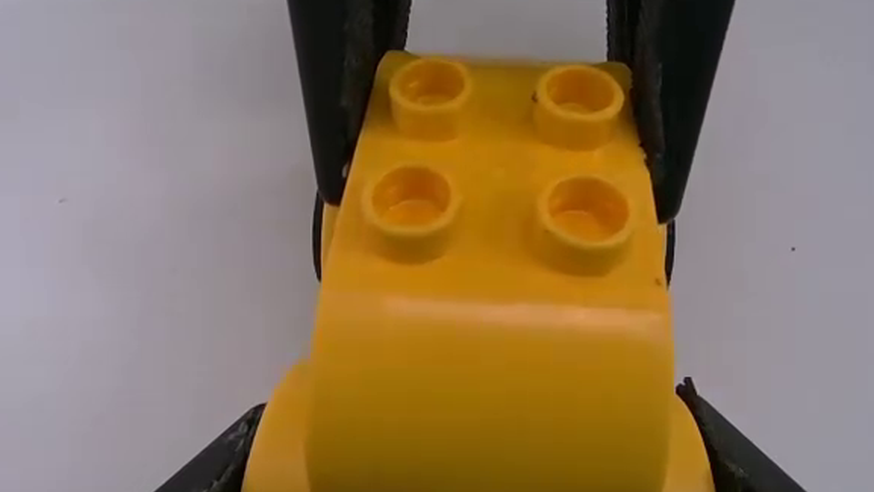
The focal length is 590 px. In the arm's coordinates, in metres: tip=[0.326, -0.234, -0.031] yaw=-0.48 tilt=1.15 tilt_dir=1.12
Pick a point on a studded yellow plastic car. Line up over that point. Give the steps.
Studded yellow plastic car: pixel (491, 415)
Spot straight below the gripper: (447, 439)
Error right in the picture ≈ 0.006 m
Error up in the picture ≈ -0.012 m (measured parallel to the ground, though from here the point appears above the landing spot)
Picture right, in the arm's axes = (cos(yaw), sin(yaw)) = (cos(-0.48), sin(-0.48)) = (0.887, -0.462)
Picture up, in the arm's axes = (-sin(yaw), cos(yaw)) = (0.462, 0.887)
Move = error right × picture right + error up × picture up = 0.006 × (0.887, -0.462) + (-0.012) × (0.462, 0.887) = (0.000, -0.013) m
New position = tip + move = (0.326, -0.234) + (0.000, -0.013) = (0.326, -0.247) m
Distance to move = √(0.000² + (-0.013)²) = 0.013 m
Lined up before moving (within 0.02 m)? 0.013 < 0.02, so yes
